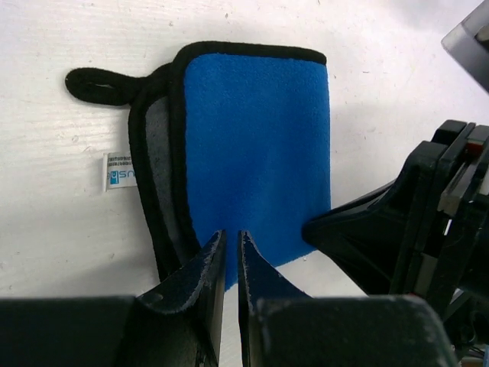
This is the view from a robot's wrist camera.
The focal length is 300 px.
The gripper needs to line up with the small white label seen at 119,175; what side-to-side move does that take? Roughly is fine. Answer: 7 centimetres left.
right of the claw: the blue cloth seen at 257,135? Write 1 for yes and 0 for no. Answer: 1
